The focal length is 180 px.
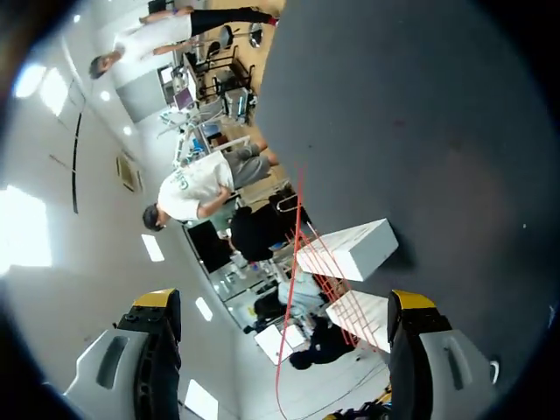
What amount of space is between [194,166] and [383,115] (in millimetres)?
1411

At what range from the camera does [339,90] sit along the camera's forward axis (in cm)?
25.6

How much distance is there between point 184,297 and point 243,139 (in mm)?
3449

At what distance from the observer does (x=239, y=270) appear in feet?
10.247

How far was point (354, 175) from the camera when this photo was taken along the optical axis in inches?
13.06

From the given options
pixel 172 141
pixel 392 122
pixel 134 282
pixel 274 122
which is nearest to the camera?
pixel 392 122

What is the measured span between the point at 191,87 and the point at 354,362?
441.0 cm

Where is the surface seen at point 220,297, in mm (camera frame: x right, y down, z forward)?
(-2005, 2605, 5134)

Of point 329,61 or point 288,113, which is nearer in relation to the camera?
point 329,61

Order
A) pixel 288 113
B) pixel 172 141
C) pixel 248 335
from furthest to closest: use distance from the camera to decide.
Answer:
pixel 248 335 > pixel 172 141 > pixel 288 113

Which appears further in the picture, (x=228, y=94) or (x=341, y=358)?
(x=341, y=358)

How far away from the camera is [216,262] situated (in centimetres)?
213.9

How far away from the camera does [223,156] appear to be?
1.390 meters

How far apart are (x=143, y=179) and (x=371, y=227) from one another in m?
5.245

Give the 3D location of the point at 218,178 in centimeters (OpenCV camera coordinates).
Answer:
(-50.8, -26.8, 132.9)

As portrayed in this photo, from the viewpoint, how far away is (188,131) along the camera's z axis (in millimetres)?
2156

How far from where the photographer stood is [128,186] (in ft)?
8.943

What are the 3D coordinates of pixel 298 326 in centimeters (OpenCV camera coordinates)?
(20.0, 161.5, 228.7)

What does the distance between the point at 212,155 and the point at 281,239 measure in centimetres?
90.8

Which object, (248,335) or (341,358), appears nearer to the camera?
(341,358)

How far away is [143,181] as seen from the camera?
371.0 centimetres

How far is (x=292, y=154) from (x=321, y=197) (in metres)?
0.145

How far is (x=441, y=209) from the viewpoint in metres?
0.193
